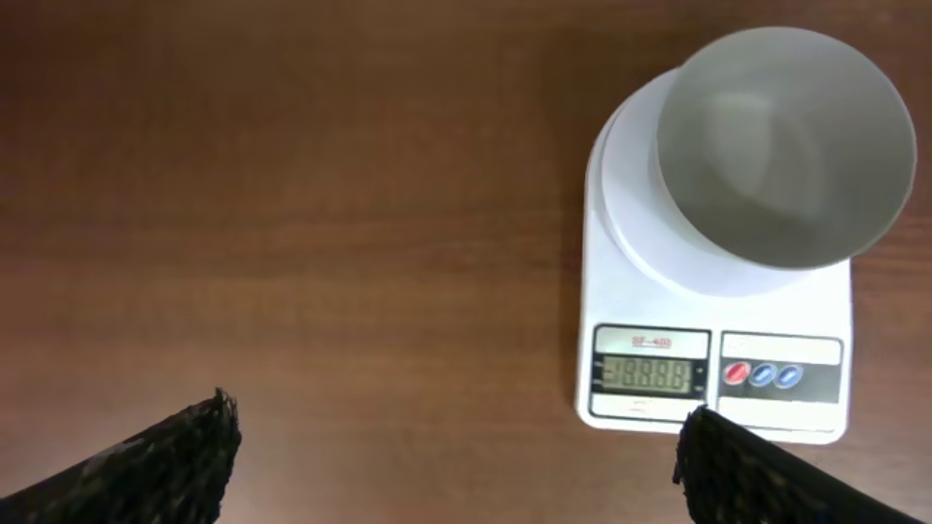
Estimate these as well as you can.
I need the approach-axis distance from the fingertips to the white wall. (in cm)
Not visible.
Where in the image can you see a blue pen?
Not in this picture.
What is the projected distance from the fingertips to the scale along the approach direction (cm)?
Around 17.1 cm.
